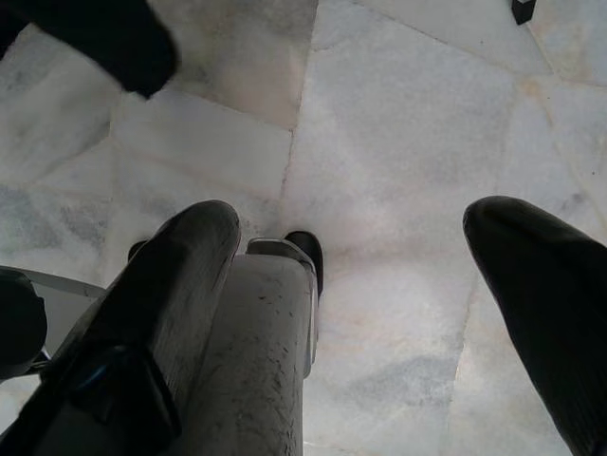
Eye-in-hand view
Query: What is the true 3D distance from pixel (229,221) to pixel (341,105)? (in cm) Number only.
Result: 54.0
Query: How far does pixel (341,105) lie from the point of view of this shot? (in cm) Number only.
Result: 60.0
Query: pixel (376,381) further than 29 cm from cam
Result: Yes
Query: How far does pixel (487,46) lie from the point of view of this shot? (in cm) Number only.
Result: 58.5
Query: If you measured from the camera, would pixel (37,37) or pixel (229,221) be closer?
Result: pixel (229,221)
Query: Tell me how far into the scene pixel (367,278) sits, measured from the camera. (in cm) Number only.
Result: 60.8
